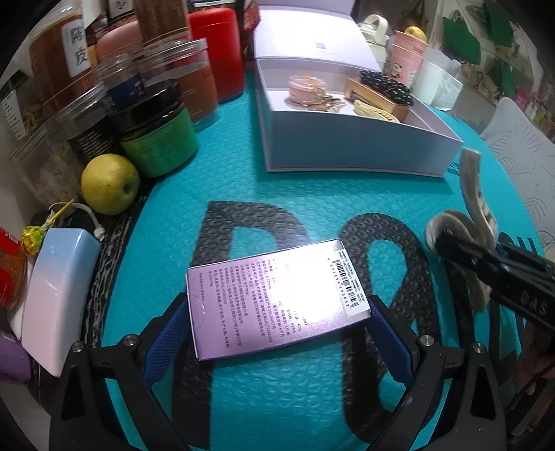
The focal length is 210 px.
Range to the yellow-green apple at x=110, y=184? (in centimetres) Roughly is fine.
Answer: 13cm
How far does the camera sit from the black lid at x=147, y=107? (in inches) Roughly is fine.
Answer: 5in
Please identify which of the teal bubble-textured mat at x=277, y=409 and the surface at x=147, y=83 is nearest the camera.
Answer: the teal bubble-textured mat at x=277, y=409
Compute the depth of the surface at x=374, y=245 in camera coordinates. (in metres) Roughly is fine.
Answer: 0.15m
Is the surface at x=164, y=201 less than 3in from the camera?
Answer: no
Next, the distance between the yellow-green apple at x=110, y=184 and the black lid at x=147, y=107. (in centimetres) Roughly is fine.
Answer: 7cm
